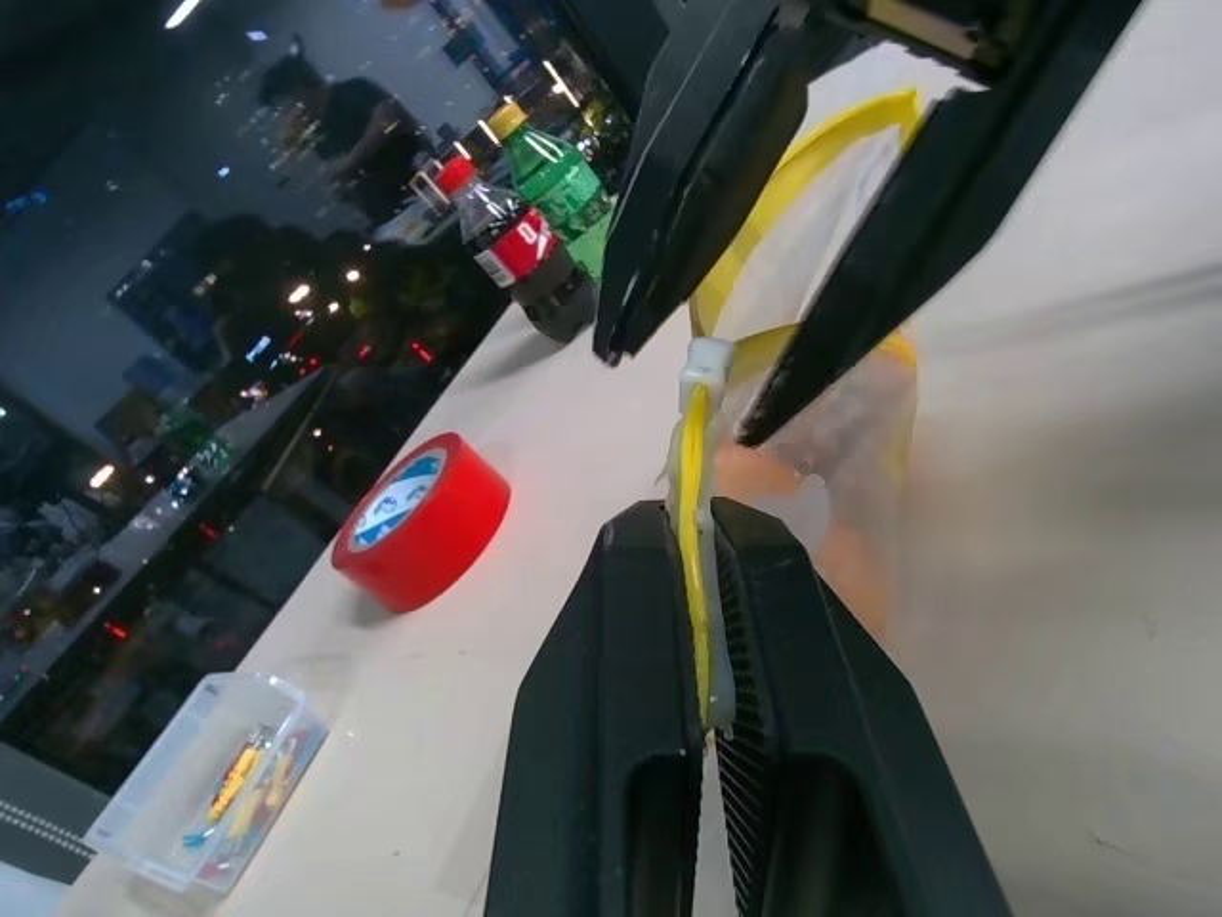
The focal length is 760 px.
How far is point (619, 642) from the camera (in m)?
0.068
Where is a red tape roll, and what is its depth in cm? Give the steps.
Location: (430, 516)
Opposite edges: (368, 589), (480, 458)
Size in pixels = √((480 − 368)² + (589 − 458)²) = 172 px
Real size ≈ 9.7 cm
Distance = focal length × real size ÷ size in pixels = 760 × 9.7 ÷ 172 = 42.9 cm
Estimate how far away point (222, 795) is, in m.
0.393
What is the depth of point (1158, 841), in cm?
14.2
